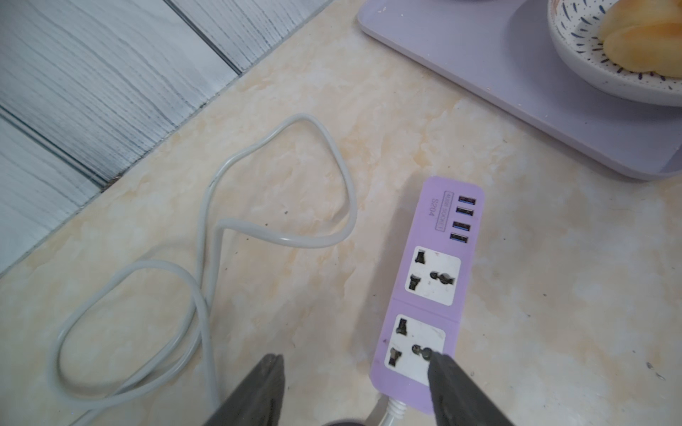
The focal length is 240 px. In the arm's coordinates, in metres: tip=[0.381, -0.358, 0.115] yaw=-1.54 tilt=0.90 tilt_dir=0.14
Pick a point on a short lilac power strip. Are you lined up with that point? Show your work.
Short lilac power strip: pixel (420, 329)
Where the gripper would land if lowered vertically: (362, 343)
Gap right in the picture ≈ 0.039 m
Gap up in the picture ≈ 0.009 m
Picture right, in the arm's axes = (cos(yaw), sin(yaw)) = (cos(-1.54), sin(-1.54)) = (0.031, -1.000)
Picture up, in the arm's axes = (-sin(yaw), cos(yaw)) = (1.000, 0.031)
Move = gap right × picture right + gap up × picture up = 0.039 × (0.031, -1.000) + 0.009 × (1.000, 0.031) = (0.010, -0.039) m
Target = tip + move = (0.381, -0.358) + (0.010, -0.039) = (0.391, -0.397) m
Length of the move = √(0.010² + (-0.039)²) = 0.040 m
Lined up (within 0.02 m)? 0.040 ≥ 0.02, so no
